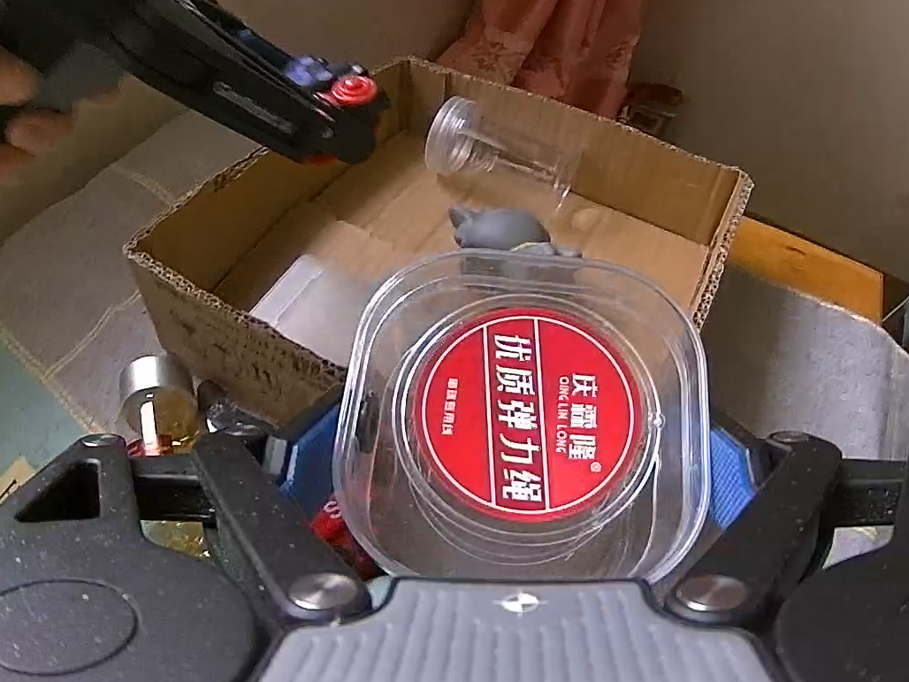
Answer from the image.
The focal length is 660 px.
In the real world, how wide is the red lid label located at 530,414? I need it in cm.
3.8 centimetres.
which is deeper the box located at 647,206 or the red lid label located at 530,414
The box.
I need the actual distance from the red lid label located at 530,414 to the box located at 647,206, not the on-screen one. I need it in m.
0.334 metres.
